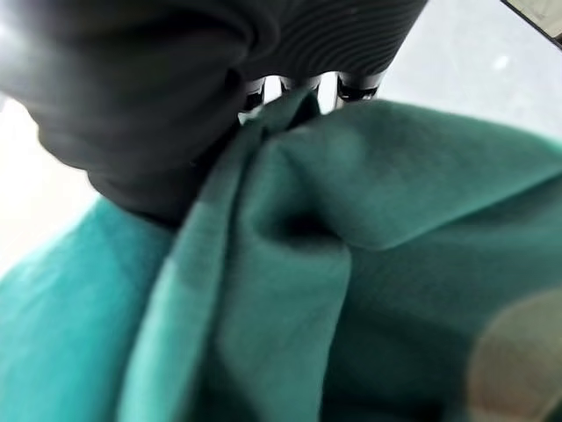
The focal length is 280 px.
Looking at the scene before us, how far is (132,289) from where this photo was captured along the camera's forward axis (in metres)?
0.062

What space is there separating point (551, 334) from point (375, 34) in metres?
0.087

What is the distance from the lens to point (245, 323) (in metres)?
0.061

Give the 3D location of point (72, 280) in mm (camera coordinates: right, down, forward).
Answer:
(-45, 13, 64)

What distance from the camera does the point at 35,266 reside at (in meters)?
0.069

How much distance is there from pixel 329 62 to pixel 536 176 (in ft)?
0.190

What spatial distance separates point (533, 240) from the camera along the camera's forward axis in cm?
6.7

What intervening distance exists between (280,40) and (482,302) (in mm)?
83

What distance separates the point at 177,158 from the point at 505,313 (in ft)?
0.299

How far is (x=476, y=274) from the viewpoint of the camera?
7.1 centimetres

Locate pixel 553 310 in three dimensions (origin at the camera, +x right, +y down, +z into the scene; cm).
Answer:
(7.2, 2.2, 6.8)

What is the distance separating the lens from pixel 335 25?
6.6 cm

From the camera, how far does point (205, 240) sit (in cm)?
6.1

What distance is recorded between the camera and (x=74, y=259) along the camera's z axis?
67 millimetres

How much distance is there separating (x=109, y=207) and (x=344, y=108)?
2.62 inches

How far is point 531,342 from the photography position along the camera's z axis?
0.069 meters

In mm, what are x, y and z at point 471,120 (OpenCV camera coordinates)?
(49, -25, 66)
